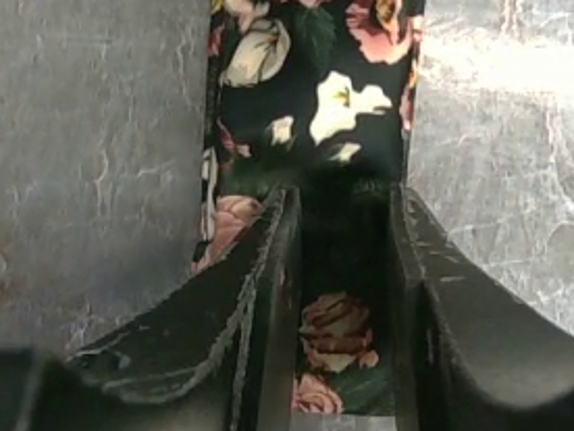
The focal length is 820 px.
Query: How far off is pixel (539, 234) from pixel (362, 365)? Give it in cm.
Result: 4.9 centimetres
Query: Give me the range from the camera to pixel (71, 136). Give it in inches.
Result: 6.5 inches
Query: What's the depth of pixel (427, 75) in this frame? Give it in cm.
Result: 16.7 centimetres
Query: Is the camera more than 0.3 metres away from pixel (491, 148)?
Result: nope
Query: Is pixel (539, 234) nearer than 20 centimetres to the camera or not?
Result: yep
